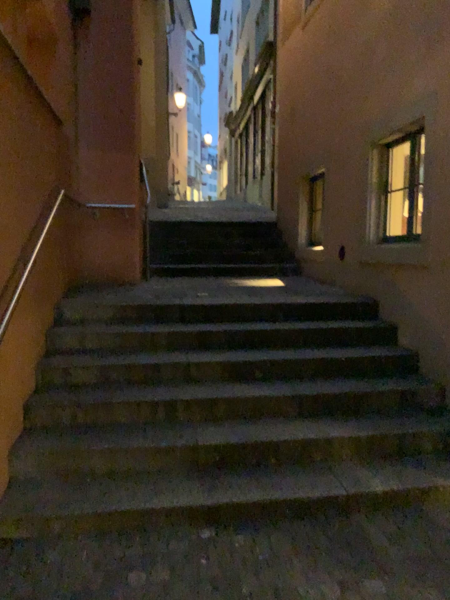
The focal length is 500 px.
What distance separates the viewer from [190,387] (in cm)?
329

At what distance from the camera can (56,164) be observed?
4.08 meters

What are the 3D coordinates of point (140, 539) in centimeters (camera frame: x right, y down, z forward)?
(-39, 116, 237)

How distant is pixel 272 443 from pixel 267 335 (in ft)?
3.82

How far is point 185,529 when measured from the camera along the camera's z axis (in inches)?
96.7

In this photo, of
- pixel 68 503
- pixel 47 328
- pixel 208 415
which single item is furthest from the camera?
pixel 47 328

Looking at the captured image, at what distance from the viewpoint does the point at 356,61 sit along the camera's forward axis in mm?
4754

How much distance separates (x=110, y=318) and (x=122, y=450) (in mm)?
1465

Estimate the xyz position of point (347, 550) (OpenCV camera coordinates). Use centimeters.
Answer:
(57, 120, 233)

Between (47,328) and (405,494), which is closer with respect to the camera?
(405,494)

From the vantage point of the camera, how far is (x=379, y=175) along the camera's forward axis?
14.8ft

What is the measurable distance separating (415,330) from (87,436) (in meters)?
2.51

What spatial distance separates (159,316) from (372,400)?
1.79m

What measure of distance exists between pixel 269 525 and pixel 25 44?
12.7 feet

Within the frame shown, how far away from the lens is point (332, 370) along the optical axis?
3693 millimetres

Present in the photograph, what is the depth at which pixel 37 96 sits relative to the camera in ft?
11.2

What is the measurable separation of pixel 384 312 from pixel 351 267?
74 centimetres

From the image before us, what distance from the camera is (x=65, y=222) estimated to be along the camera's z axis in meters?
4.28

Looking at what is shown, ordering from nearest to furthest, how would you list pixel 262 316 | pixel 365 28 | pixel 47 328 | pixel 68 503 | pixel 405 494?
pixel 68 503 → pixel 405 494 → pixel 47 328 → pixel 262 316 → pixel 365 28

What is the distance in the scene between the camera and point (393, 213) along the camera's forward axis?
4.30 meters

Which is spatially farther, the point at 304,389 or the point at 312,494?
the point at 304,389

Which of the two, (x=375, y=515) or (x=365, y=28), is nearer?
(x=375, y=515)

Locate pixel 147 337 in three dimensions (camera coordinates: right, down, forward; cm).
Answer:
(-58, 34, 381)
